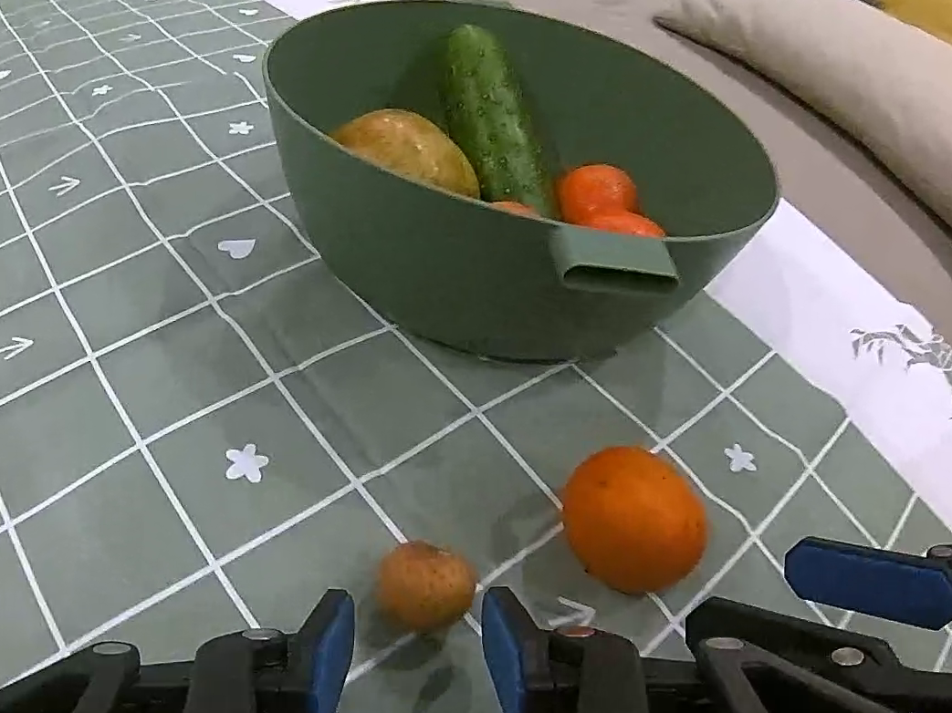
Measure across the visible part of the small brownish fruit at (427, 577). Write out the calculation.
Physical size ≈ 2.3 cm
Edge pixels: (410, 632), (437, 546)
Size in pixels = sqrt((437 - 410)^2 + (632 - 546)^2) = 90 px
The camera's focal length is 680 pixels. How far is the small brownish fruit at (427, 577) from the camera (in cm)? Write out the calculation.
Depth = focal length * physical size / size in pixels = 680 * 2.3 / 90 = 17.4 cm
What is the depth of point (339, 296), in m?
0.250
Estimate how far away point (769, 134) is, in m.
0.434
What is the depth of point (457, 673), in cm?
17.4
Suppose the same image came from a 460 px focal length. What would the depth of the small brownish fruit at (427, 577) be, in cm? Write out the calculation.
Depth = focal length * physical size / size in pixels = 460 * 2.3 / 90 = 11.8 cm
